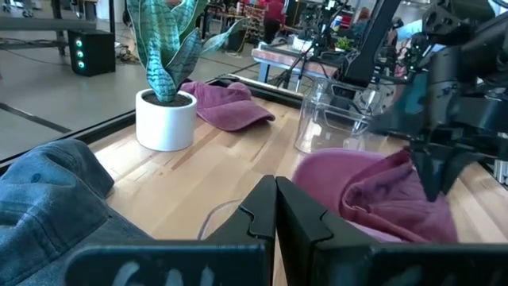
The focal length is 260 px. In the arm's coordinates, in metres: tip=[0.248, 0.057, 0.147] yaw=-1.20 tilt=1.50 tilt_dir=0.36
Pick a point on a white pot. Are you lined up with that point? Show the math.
White pot: pixel (164, 123)
Going straight down, the gripper lands: below the picture
Error right in the picture ≈ -0.137 m
Error up in the picture ≈ 0.282 m
Picture right, in the arm's axes = (cos(yaw), sin(yaw)) = (cos(-1.20), sin(-1.20)) = (0.362, -0.932)
Picture up, in the arm's axes = (-sin(yaw), cos(yaw)) = (0.932, 0.362)
Move = error right * picture right + error up * picture up = -0.137 * (0.362, -0.932) + 0.282 * (0.932, 0.362) = (0.213, 0.230) m
Target = tip + move = (0.248, 0.057) + (0.213, 0.230) = (0.461, 0.287) m
Distance to move = sqrt(0.213^2 + 0.230^2) = 0.313 m
Lined up (within 0.02 m)? 0.313 >= 0.02, so no
